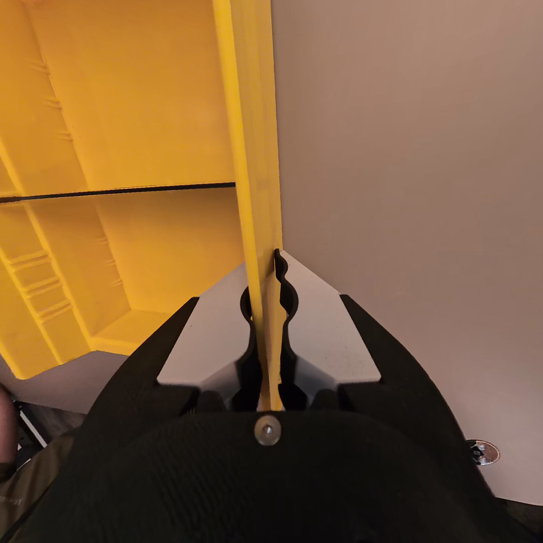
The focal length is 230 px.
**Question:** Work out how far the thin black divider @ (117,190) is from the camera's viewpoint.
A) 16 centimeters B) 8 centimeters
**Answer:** A

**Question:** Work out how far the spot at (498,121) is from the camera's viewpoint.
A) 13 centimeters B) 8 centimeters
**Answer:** A

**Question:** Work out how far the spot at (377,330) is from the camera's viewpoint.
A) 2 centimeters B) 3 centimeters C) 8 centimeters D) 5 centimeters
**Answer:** C

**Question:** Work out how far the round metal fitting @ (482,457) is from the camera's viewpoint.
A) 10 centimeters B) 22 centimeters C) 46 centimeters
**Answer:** B

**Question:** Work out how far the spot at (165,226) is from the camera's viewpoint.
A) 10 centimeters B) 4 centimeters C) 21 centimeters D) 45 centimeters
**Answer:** C

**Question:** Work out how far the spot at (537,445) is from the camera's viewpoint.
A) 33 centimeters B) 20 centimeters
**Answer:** B

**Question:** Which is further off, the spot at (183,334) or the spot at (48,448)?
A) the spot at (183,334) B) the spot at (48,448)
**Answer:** B

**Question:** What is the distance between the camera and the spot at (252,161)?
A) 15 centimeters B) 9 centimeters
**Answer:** B

